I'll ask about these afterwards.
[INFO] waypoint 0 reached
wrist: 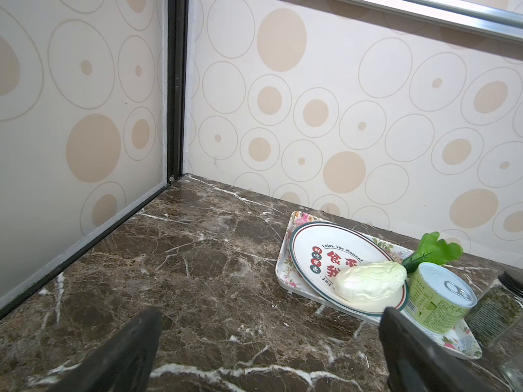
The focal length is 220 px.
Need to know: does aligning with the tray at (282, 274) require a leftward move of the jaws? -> nope
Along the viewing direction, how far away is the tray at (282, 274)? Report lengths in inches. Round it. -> 13
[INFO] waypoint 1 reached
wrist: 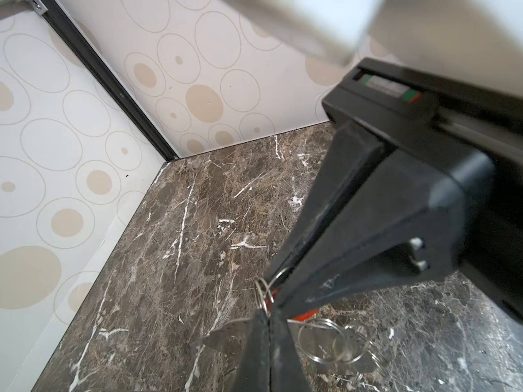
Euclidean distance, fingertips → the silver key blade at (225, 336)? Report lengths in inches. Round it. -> 10
